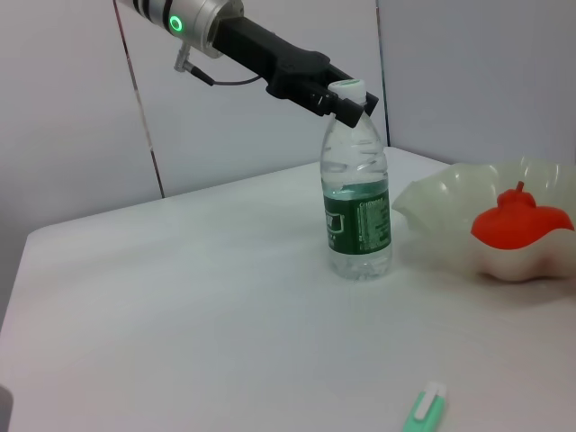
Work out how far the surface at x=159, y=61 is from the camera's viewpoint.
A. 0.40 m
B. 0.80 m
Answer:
B
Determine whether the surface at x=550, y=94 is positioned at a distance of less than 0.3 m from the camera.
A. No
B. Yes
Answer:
A
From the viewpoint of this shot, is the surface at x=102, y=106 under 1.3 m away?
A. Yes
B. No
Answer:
A
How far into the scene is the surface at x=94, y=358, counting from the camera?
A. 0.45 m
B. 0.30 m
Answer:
A
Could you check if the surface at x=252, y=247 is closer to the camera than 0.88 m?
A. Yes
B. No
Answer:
A
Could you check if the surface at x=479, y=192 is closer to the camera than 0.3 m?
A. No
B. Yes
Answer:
A
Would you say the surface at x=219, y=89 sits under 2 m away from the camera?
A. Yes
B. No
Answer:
A
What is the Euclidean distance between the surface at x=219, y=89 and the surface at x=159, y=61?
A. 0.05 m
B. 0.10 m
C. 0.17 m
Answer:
B
